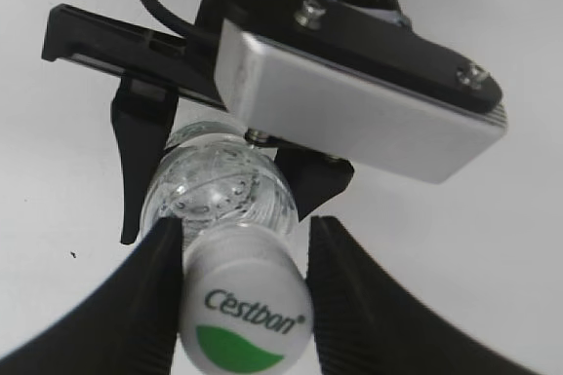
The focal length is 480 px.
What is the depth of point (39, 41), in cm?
25.6
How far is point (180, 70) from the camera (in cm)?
17.6
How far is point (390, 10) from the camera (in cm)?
14.3
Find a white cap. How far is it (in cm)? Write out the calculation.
Location: (247, 311)
Edge pixels: (181, 304), (311, 304)
Size in pixels = 311 - 181 = 130 px
Real size ≈ 2.9 cm
Distance = focal length * real size / size in pixels = 480 * 2.9 / 130 = 10.7 cm
